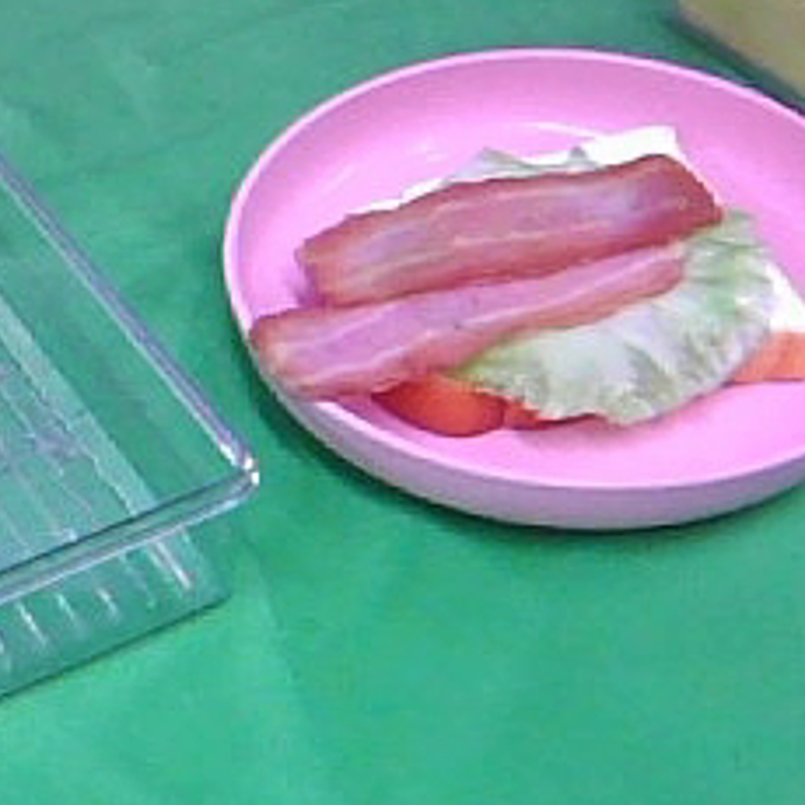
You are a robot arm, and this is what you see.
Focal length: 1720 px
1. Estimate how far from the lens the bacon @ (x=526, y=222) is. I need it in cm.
roughly 52.7 centimetres
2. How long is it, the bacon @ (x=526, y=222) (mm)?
roughly 127 millimetres
